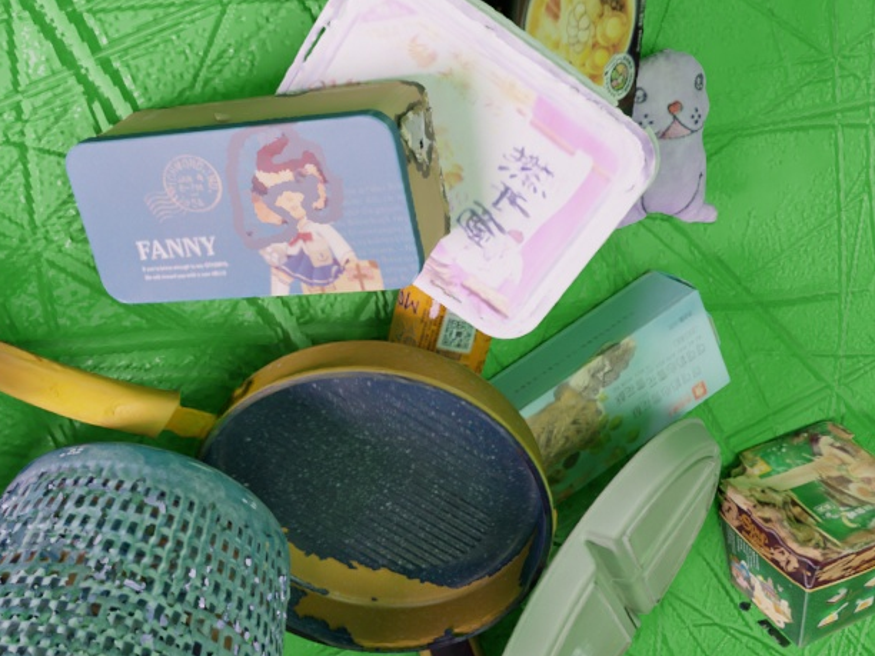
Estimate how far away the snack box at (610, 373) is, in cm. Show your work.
Edge pixels: (532, 434), (709, 313)
Actual size: about 13.2 cm
Size in pixels = sqrt((709 - 532)^2 + (434 - 313)^2) = 214 px
Focal length: about 1310 px
Distance from the camera = focal length * actual size / size in pixels = 1310 * 13.2 / 214 = 80.8 cm
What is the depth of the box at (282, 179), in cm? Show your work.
Edge pixels: (83, 223), (442, 177)
Actual size: about 17.4 cm
Size in pixels = sqrt((442 - 83)^2 + (223 - 177)^2) = 362 px
Distance from the camera = focal length * actual size / size in pixels = 1310 * 17.4 / 362 = 63.0 cm
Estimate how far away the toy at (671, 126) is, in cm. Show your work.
Edge pixels: (667, 49), (673, 217)
Actual size: about 10.1 cm
Size in pixels = sqrt((673 - 667)^2 + (217 - 49)^2) = 168 px
Distance from the camera = focal length * actual size / size in pixels = 1310 * 10.1 / 168 = 78.8 cm
